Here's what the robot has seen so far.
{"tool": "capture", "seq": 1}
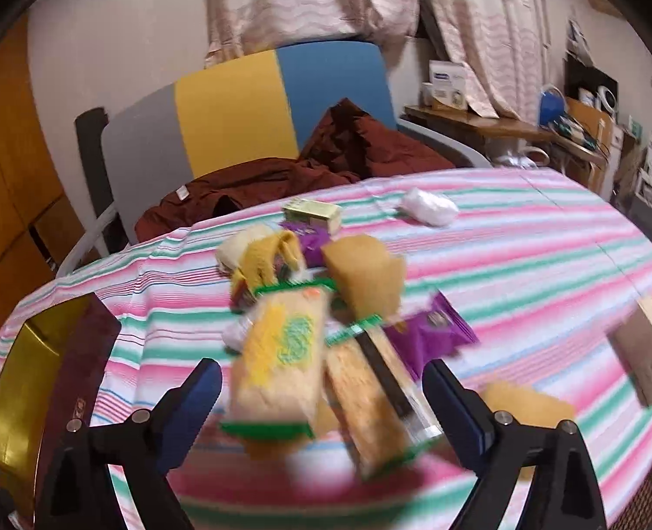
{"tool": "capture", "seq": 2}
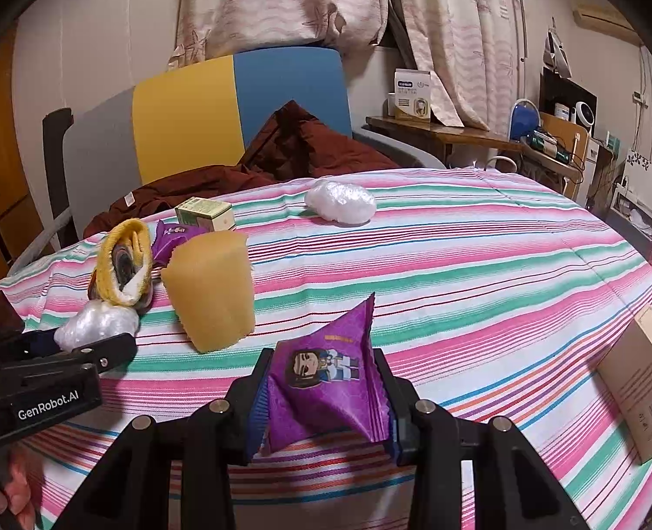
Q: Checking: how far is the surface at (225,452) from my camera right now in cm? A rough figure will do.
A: 6 cm
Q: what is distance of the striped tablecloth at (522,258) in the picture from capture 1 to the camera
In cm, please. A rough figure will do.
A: 25 cm
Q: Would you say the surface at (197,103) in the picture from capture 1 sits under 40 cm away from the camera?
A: no
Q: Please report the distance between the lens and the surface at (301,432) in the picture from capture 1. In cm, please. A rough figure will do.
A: 11 cm
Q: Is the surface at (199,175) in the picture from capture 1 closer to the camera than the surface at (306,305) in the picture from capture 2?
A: no
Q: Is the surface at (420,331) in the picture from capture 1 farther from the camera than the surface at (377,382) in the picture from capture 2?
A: yes
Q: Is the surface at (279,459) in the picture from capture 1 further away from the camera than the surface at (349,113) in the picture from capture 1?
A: no
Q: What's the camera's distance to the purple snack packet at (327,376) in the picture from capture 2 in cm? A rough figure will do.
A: 8 cm
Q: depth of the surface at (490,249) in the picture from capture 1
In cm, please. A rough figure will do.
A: 27 cm
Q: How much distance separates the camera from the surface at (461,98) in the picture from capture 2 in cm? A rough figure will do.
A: 91 cm
